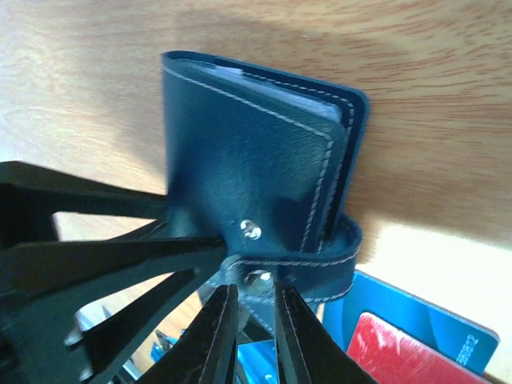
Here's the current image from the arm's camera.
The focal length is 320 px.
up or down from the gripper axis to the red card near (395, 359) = Down
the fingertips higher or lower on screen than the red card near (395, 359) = Higher
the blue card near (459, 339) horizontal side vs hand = Right
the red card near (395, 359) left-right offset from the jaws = Right 5 cm
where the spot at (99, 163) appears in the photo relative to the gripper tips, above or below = Above
